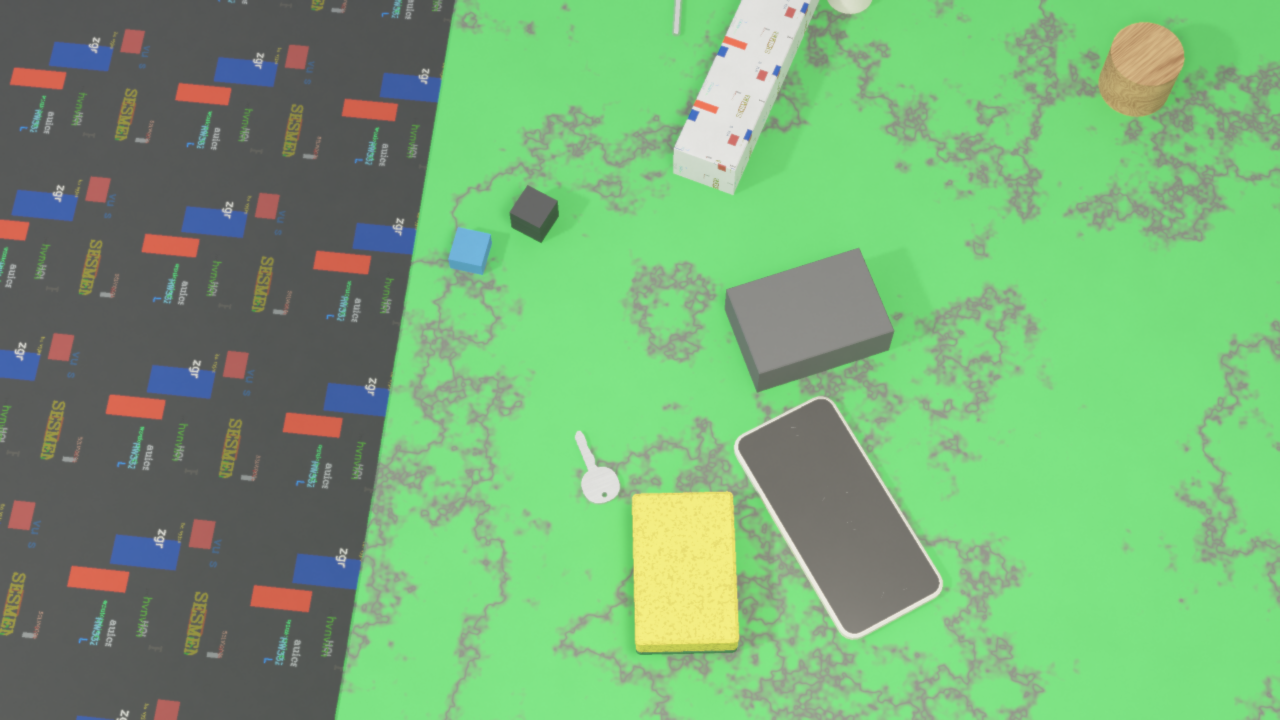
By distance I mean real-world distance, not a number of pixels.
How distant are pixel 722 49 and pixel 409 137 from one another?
0.87 metres

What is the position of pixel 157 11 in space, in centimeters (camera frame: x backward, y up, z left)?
(-230.6, 38.9, 53.8)

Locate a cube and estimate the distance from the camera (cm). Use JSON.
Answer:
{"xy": [534, 214], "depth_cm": 139.9}

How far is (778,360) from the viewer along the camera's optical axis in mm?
1346

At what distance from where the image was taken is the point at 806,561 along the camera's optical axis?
52.06 inches

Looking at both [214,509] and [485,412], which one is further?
[214,509]

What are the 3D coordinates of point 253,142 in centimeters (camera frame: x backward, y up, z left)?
(-224.3, 23.6, 41.9)

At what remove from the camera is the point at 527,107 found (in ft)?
4.78

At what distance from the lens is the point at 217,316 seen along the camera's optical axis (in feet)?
7.10

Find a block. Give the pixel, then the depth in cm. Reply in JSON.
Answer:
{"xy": [470, 251], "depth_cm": 140.0}

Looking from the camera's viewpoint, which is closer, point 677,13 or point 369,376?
point 677,13

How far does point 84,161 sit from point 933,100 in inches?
44.10

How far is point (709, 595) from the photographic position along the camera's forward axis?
129.3cm

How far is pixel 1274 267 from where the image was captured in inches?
55.45

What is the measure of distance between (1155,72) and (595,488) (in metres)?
0.48

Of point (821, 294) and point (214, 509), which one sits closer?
point (821, 294)

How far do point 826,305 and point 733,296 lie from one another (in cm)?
6.1

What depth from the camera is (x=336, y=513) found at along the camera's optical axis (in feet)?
6.83

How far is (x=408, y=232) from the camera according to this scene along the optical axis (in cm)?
220.1
